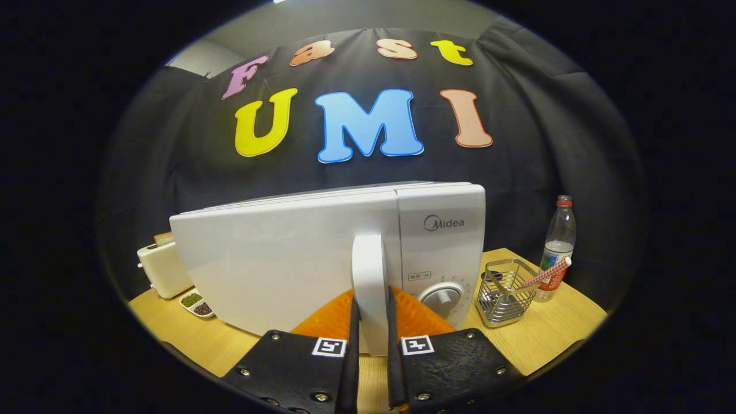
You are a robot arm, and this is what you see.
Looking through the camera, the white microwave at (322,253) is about 0.134 m away.
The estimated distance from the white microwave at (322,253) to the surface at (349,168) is 0.475 m.
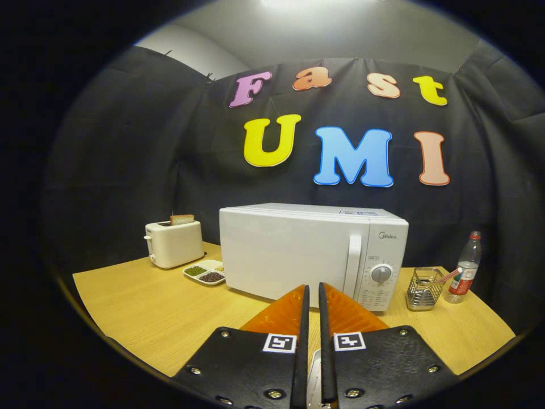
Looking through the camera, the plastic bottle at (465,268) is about 0.214 m away.
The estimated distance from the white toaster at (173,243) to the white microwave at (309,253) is 0.461 m.
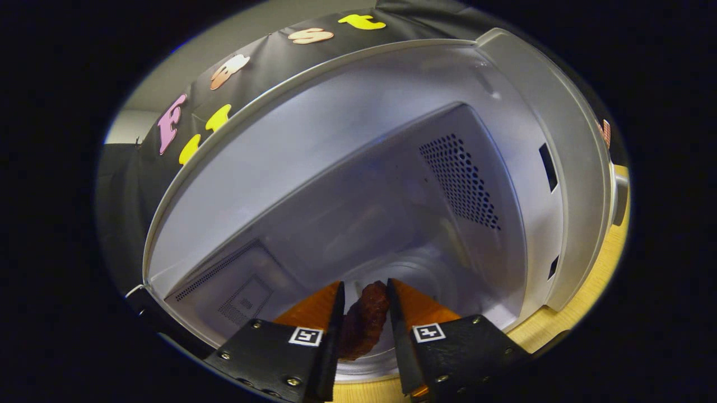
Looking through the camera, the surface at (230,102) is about 0.409 m away.
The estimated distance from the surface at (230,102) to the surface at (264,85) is 0.148 m.
